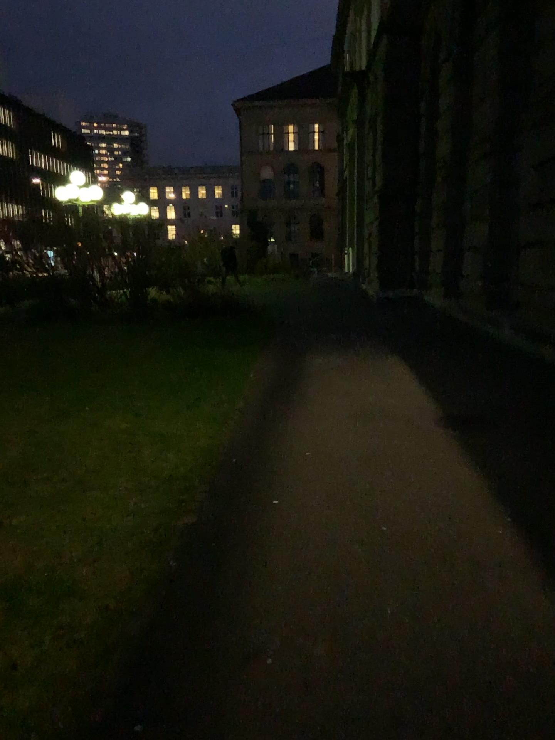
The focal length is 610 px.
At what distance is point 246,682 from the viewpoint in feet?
6.96

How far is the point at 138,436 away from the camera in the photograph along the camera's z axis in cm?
465

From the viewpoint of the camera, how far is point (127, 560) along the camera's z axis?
2926 mm

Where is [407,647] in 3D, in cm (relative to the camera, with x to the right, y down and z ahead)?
(49, 106, 227)

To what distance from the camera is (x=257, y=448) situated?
444 centimetres

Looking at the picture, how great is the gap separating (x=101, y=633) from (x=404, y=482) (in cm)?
203

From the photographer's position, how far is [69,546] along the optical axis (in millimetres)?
3043

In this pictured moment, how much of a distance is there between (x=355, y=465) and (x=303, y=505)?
690mm

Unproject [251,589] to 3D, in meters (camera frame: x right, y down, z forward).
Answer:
(-0.11, 0.99, 2.67)

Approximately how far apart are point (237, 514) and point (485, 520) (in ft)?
4.37

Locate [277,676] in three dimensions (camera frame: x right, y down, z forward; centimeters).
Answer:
(0, 110, 214)

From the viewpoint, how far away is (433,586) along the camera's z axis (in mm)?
2645

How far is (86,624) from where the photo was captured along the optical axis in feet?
8.00

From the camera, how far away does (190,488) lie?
3766mm

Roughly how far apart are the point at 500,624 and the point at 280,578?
3.05 ft

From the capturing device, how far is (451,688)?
206 cm
